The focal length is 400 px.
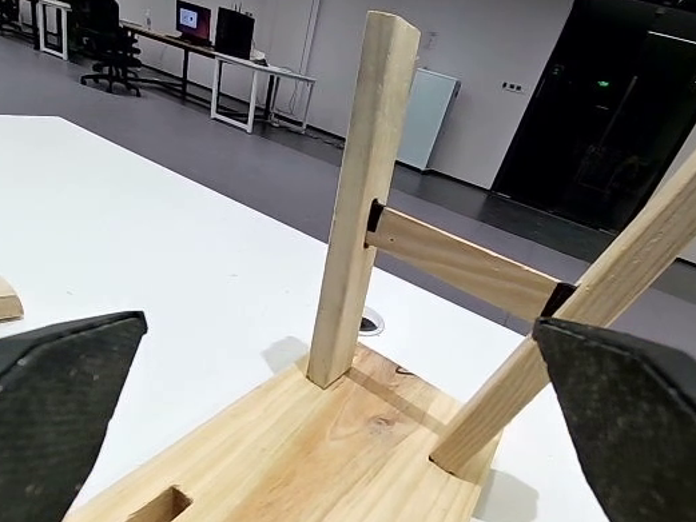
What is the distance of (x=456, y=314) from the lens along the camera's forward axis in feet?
1.508

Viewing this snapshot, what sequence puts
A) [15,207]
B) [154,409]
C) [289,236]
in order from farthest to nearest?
[289,236] > [15,207] > [154,409]

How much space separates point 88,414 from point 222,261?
36.1cm

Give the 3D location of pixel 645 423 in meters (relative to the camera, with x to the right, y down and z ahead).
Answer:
(0.045, 0.024, 0.059)

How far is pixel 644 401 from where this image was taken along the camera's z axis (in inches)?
2.37

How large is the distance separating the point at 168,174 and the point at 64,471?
62.6 cm

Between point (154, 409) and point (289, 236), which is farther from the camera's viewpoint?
point (289, 236)

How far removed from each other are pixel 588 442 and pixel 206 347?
265 millimetres

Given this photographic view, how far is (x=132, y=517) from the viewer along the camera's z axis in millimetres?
156

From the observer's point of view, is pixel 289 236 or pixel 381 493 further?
pixel 289 236

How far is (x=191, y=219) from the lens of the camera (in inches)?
19.54

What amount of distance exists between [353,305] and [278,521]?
0.127 meters

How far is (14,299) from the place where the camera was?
0.881 feet

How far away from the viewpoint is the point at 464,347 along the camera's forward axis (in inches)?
15.58

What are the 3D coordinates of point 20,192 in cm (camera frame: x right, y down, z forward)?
(-34.8, -7.2, 43.5)

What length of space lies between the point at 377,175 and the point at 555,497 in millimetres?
232

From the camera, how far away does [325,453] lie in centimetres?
20.8

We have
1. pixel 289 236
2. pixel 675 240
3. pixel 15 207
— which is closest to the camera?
pixel 675 240

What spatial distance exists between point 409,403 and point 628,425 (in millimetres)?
211

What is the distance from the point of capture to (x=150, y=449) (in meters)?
0.204

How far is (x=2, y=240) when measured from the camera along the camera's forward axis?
1.133 ft

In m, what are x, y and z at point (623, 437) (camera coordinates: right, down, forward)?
(0.045, 0.029, 0.064)
